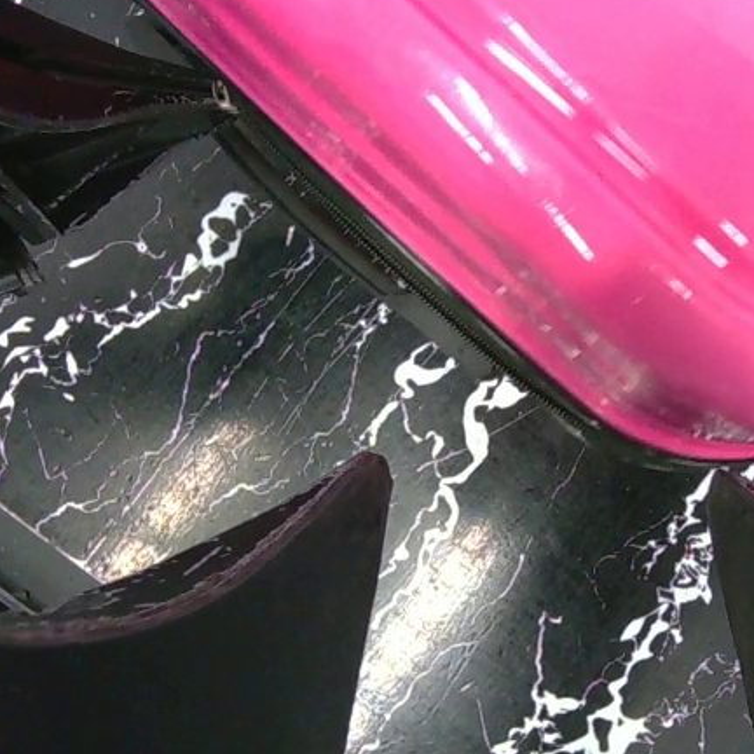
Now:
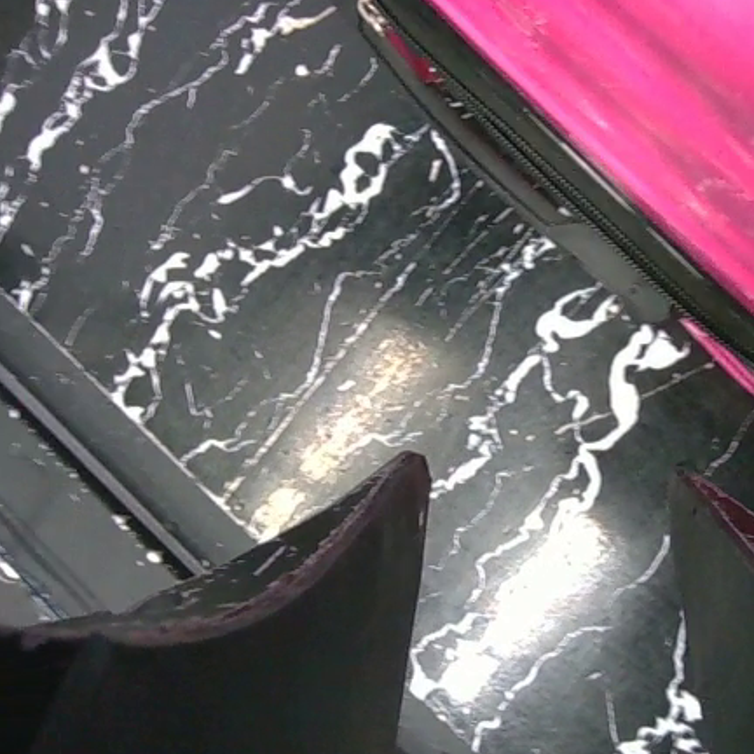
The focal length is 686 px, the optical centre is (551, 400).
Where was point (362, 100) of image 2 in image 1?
[212, 171]
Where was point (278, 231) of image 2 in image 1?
[133, 294]
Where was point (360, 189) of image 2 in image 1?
[217, 253]
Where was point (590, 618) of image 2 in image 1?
[458, 635]
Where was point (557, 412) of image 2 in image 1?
[417, 452]
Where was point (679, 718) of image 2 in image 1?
[542, 715]
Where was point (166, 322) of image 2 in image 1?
[12, 387]
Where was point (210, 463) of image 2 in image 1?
[68, 526]
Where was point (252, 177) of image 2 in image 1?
[103, 241]
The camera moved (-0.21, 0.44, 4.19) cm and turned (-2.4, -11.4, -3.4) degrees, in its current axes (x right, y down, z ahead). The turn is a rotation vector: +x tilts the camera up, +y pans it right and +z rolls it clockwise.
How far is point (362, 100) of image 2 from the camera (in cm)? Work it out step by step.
In image 1: (212, 171)
Lens distortion: small
Without the rotation = (212, 171) rotated by (2.4, 11.4, 3.4) degrees = (379, 141)
Disparity in y = 141 − 100 = 41 px
Pixels from centre = 141 − 400 = -259 px
Depth = (focal length × move down − pixels from centre × move ahead) ÷ disparity = (686 × 0.44 − (-259) × 4.19) ÷ 41 = (301.84 − (-1085.21)) ÷ 41 = 1387.05 ÷ 41 = 33.8 cm
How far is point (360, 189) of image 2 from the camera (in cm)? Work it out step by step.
In image 1: (217, 253)
Lens distortion: small
Without the rotation = (217, 253) rotated by (2.4, 11.4, 3.4) degrees = (380, 220)
Disparity in y = 220 − 189 = 31 px
Pixels from centre = 220 − 400 = -180 px
Depth = (focal length × move down − pixels from centre × move ahead) ÷ disparity = (686 × 0.44 − (-180) × 4.19) ÷ 31 = (301.84 − (-754.2)) ÷ 31 = 1056.04 ÷ 31 = 34.1 cm
